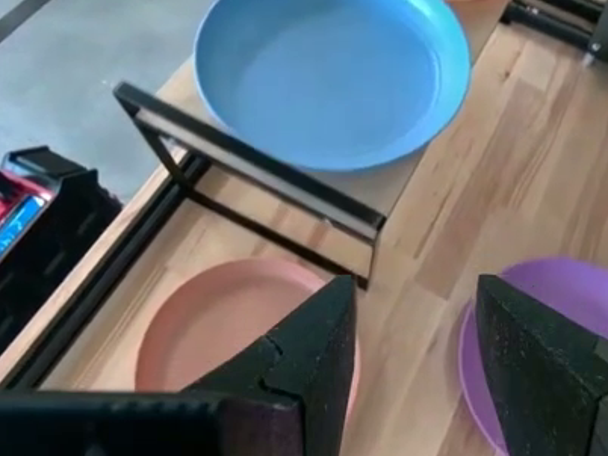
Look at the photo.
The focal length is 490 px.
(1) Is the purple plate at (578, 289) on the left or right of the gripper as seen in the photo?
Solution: Right
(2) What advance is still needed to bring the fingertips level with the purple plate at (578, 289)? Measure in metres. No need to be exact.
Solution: 0.32 m
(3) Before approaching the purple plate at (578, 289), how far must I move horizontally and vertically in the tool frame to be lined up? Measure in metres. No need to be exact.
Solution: Right 0.18 m; down 0.17 m
